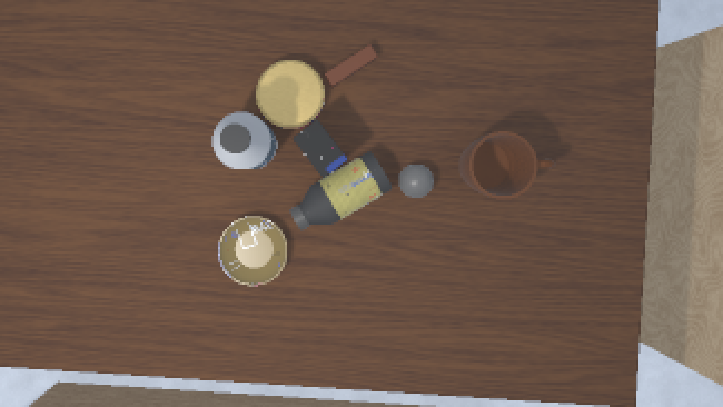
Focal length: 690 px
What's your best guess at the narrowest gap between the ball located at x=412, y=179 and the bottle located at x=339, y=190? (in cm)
1
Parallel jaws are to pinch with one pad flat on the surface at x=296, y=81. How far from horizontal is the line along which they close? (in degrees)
90
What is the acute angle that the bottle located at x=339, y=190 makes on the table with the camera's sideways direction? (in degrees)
30
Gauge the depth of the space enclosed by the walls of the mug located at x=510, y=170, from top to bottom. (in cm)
8
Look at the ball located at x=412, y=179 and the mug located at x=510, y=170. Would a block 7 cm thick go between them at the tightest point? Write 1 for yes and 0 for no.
0
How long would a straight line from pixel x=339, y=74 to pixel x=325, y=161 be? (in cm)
14
